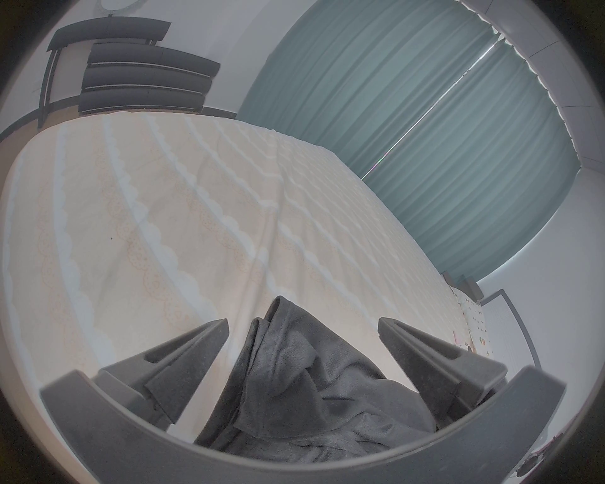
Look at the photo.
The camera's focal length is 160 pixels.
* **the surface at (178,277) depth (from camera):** 109 mm
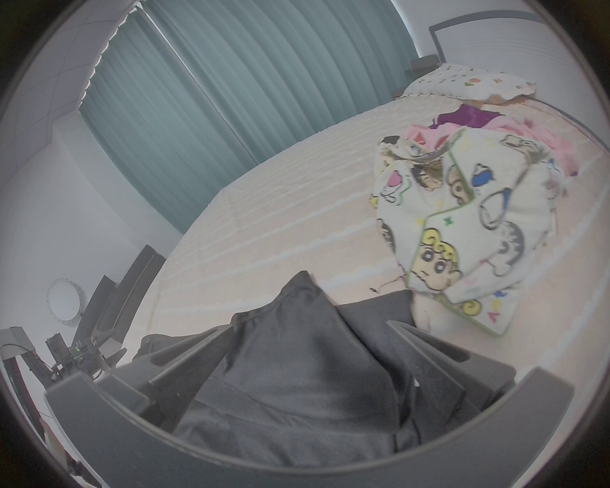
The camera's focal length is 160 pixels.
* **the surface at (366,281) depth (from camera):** 174 mm
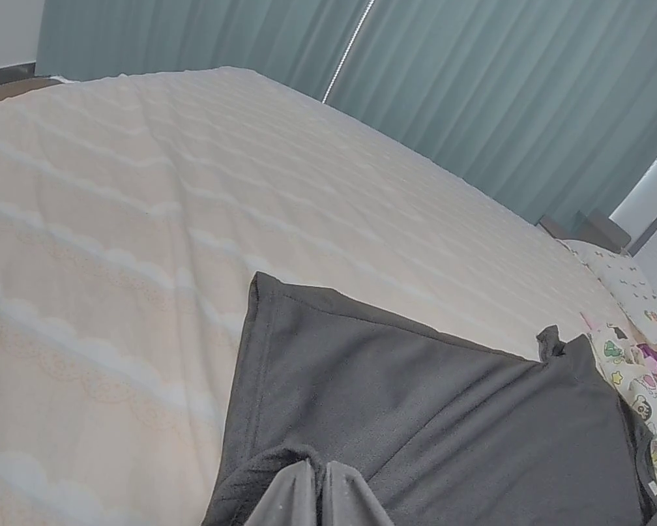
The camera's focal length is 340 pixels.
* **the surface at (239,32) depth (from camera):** 1340 mm
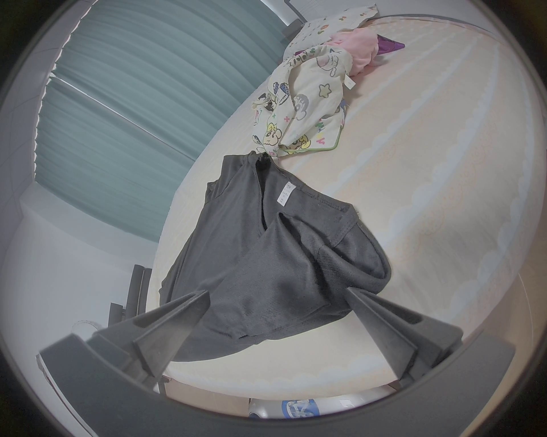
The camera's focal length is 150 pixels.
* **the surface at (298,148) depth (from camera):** 205 mm
